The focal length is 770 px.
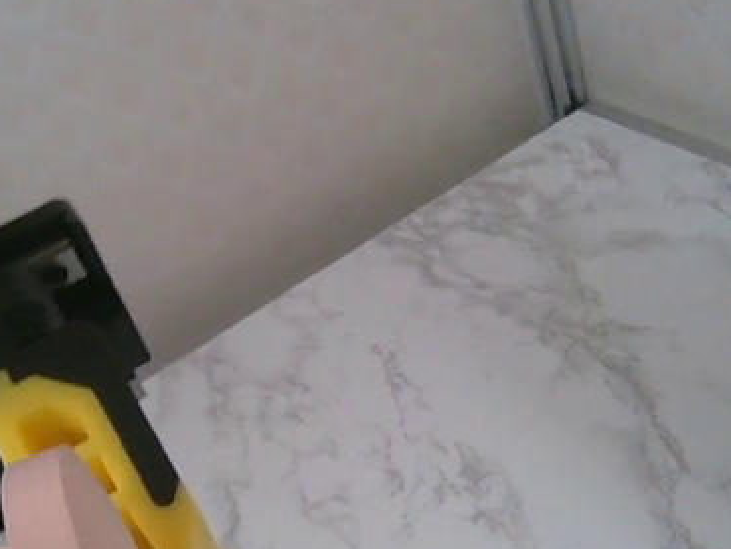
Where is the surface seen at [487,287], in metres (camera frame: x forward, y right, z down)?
(0.676, 0.102, 0.012)

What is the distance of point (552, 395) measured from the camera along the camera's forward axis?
22.14 inches

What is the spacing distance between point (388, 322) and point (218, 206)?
8.51 inches

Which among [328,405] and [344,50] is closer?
[328,405]

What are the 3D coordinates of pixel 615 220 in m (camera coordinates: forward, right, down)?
(0.689, 0.211, -0.045)

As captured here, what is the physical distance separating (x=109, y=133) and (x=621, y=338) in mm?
462

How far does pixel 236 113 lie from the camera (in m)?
0.74

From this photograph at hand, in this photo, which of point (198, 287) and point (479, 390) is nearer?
point (479, 390)

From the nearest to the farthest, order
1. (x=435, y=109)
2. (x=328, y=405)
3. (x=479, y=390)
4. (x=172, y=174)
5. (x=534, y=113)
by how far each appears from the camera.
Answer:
(x=479, y=390) → (x=328, y=405) → (x=172, y=174) → (x=435, y=109) → (x=534, y=113)

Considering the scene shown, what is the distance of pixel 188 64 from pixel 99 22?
0.280 feet

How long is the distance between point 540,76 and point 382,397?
444mm

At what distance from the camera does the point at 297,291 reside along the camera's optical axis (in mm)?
772

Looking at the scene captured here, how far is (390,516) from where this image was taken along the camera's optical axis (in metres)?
0.53

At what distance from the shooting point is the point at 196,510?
12.8 centimetres

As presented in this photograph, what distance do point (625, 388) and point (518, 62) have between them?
0.45 meters

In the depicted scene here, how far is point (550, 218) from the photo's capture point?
0.72 m

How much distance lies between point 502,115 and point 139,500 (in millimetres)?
815

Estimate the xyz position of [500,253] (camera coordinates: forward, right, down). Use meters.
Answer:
(0.706, 0.118, -0.017)

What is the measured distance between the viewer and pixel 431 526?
1.674ft

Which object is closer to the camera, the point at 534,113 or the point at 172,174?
the point at 172,174

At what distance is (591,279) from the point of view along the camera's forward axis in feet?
2.10

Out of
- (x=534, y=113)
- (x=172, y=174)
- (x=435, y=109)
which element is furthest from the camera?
(x=534, y=113)

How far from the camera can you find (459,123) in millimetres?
868
